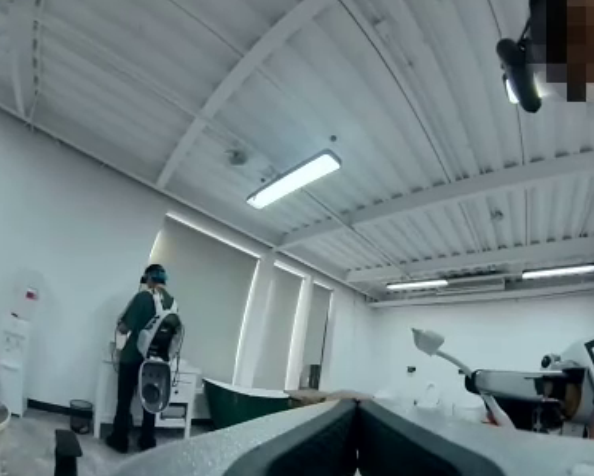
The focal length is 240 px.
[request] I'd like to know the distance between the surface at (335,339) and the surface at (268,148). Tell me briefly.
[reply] That's roughly 3.81 m.
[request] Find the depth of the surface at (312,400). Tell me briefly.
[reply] Maybe 2.93 m.
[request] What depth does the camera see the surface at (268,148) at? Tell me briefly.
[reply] Looks like 2.38 m.
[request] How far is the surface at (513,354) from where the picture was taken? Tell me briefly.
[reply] About 2.70 m from the camera.
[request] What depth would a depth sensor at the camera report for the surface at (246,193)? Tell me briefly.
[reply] Close to 3.13 m.
